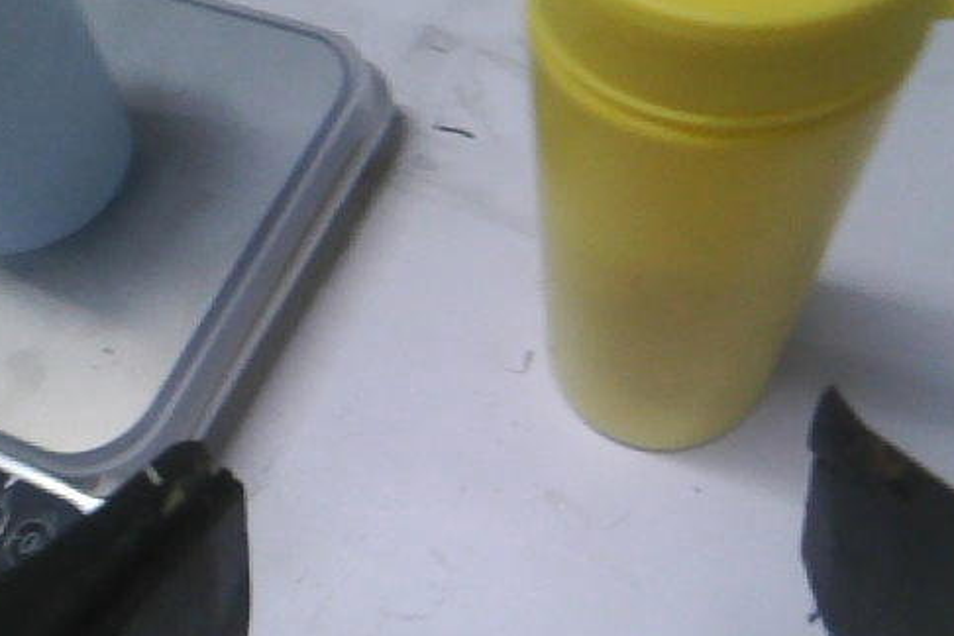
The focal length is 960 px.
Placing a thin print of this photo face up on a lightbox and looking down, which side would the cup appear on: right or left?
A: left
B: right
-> A
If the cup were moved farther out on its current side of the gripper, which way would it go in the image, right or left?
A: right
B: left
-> B
